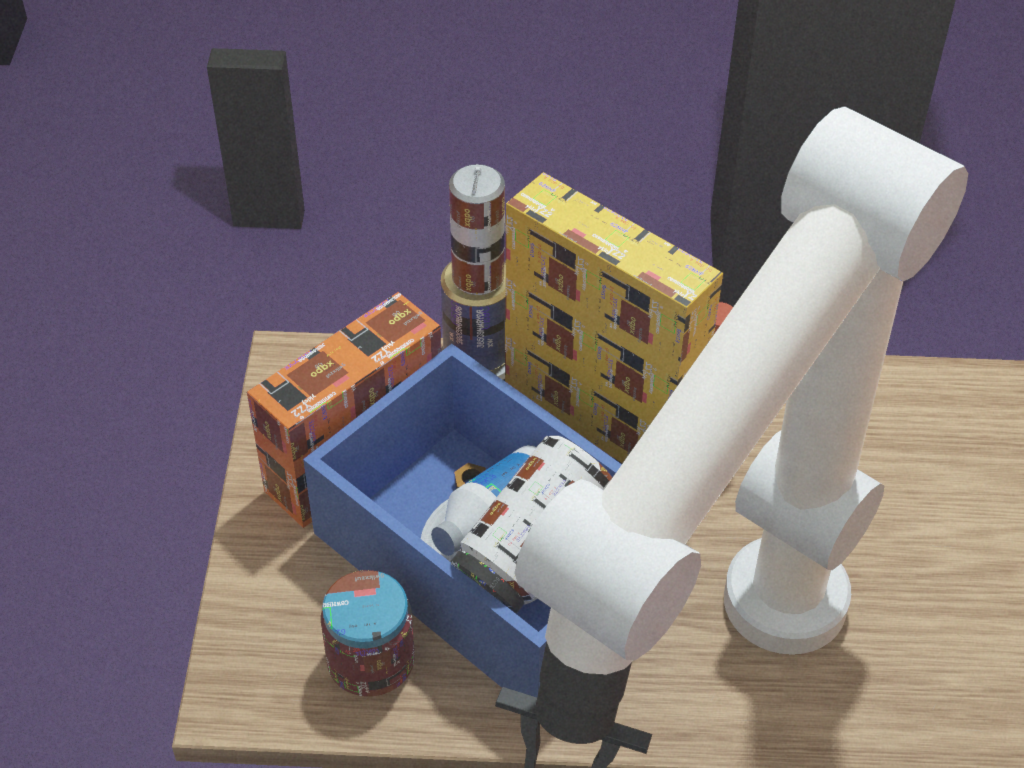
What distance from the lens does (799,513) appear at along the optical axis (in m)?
1.455

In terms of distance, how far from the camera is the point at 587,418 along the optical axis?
1.696m

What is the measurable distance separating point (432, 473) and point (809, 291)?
0.645 metres

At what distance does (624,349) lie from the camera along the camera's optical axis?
1.581 m

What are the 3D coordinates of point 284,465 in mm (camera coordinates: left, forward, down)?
(219, 1620, 78)

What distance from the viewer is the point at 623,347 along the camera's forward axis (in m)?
1.580

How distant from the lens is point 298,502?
1648mm

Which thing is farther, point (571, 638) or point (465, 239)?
point (465, 239)

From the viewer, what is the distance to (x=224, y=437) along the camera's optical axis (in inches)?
111.86

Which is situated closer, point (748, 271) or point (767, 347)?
point (767, 347)

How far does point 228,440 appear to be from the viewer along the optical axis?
283.7cm

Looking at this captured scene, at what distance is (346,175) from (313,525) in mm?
1694

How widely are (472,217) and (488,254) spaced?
5.4 centimetres

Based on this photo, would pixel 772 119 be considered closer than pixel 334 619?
No

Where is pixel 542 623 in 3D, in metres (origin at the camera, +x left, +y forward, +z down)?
(-0.029, 1.606, 0.228)

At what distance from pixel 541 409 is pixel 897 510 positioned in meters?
0.382

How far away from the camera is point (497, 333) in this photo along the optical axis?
172.5 cm

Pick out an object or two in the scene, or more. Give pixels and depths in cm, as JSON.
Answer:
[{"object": "box", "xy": [334, 392], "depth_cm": 158.8}]
